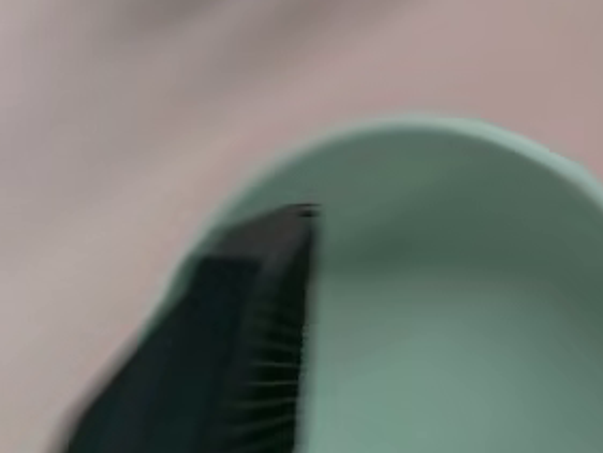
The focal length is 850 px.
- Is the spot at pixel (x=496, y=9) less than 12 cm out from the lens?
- no
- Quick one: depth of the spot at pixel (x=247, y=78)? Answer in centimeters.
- roughly 29.5 cm
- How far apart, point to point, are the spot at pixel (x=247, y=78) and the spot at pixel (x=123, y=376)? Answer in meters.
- roughly 0.232 m
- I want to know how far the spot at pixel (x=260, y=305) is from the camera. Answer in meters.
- roughly 0.075 m
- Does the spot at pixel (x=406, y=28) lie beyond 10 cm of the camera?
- yes
